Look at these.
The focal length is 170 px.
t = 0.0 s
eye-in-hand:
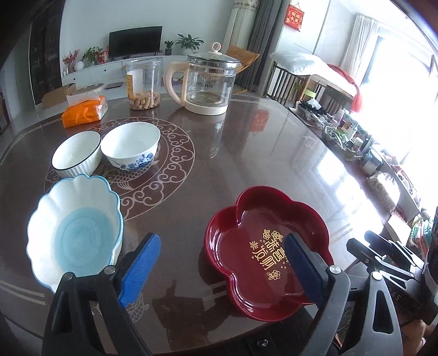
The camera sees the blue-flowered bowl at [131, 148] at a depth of 290 millimetres.
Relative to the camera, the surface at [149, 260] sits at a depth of 91 millimetres.
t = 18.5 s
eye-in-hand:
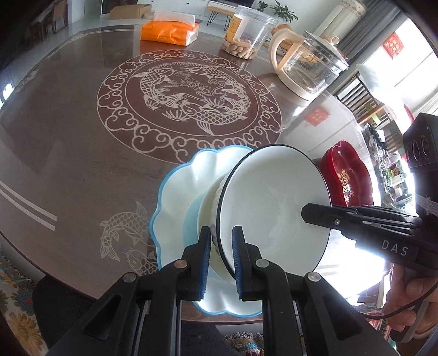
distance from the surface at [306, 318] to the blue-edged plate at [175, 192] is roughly 144 millimetres
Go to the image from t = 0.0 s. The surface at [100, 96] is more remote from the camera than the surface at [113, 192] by 170 millimetres.
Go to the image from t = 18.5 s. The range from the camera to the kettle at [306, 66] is 315 millimetres.
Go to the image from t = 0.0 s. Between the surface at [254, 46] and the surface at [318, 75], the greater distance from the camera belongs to the surface at [254, 46].
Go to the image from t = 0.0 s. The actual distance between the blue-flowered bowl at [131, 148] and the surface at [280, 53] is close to 2082 millimetres.
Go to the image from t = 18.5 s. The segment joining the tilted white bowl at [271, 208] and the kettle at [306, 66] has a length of 417 millimetres.
